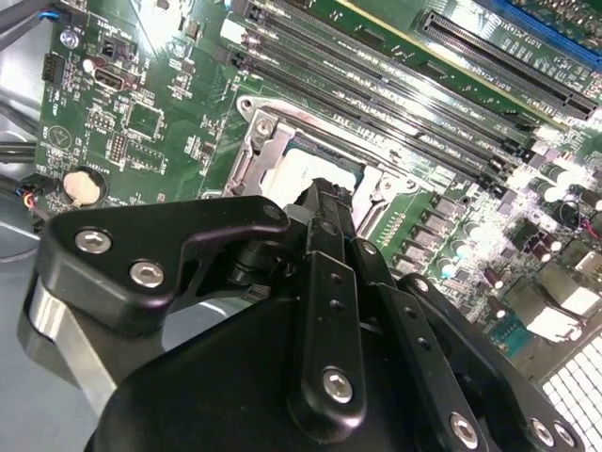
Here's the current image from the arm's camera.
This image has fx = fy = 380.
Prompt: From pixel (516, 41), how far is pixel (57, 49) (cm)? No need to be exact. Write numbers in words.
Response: Twenty-one centimetres

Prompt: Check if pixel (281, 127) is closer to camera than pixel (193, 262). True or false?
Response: False

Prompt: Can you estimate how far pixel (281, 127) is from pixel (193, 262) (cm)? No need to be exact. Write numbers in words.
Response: Eleven centimetres

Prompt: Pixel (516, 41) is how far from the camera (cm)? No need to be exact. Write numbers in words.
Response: Seventeen centimetres

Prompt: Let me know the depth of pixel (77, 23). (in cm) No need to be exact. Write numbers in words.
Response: Seventeen centimetres

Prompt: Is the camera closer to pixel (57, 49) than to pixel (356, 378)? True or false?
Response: False

